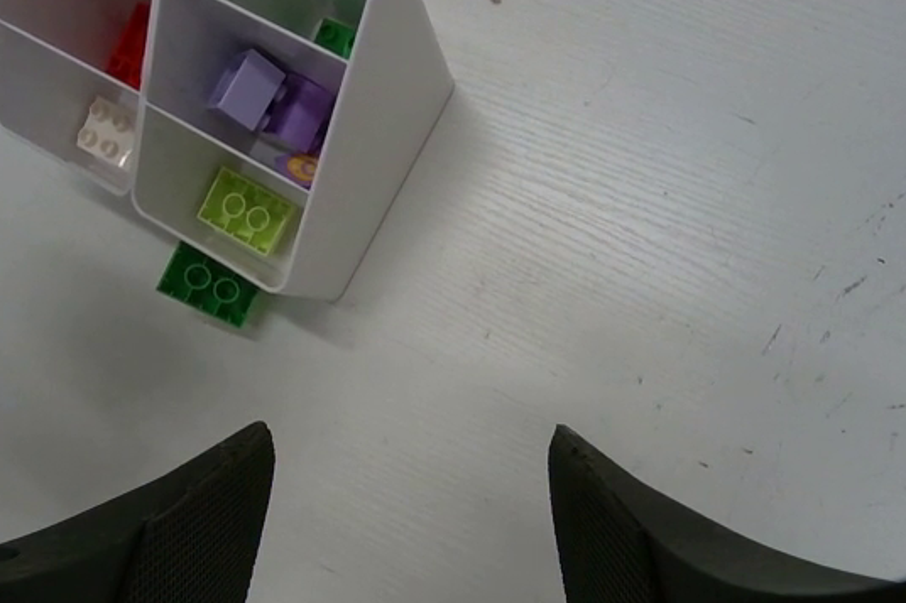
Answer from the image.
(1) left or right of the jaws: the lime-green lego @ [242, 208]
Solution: Left
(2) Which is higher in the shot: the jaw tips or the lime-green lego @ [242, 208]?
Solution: The lime-green lego @ [242, 208]
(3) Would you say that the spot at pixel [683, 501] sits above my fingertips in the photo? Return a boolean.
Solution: False
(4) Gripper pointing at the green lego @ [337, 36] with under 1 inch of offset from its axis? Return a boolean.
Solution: False
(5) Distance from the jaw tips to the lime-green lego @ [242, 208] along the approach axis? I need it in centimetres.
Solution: About 20.9 centimetres
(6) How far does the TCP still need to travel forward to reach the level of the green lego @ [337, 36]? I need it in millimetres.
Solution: About 283 millimetres
